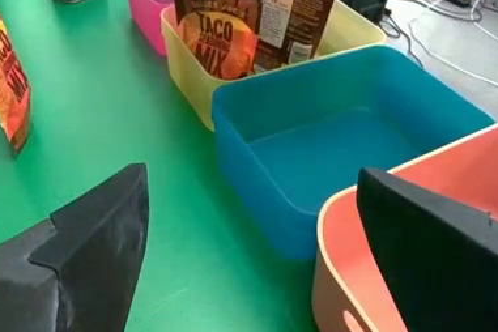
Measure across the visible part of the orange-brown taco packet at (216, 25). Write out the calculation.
Real size ≈ 7.0 cm
Endpoints: (176, 20), (257, 30)
Apparent size = sqrt((257 - 176)^2 + (30 - 20)^2) = 82 px
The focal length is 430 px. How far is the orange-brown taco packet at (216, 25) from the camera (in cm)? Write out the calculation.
Distance = focal length * real size / apparent size = 430 * 7.0 / 82 = 36.7 cm
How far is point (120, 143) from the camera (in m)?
0.36
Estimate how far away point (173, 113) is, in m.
0.39
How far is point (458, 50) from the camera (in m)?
2.13
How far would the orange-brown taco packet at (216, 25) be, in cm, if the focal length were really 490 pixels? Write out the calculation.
Distance = focal length * real size / apparent size = 490 * 7.0 / 82 = 41.8 cm
